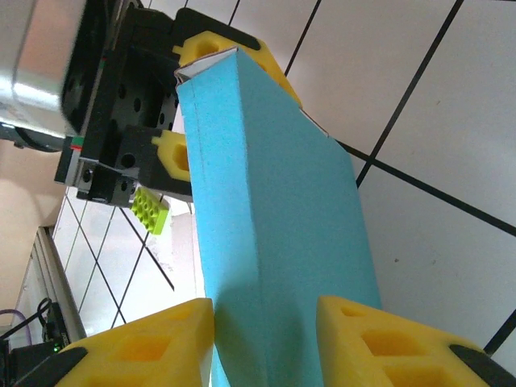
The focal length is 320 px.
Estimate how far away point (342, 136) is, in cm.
21.2
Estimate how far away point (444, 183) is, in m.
0.167
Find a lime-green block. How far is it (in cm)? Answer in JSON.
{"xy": [151, 213], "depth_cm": 35.1}
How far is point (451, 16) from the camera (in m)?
0.174
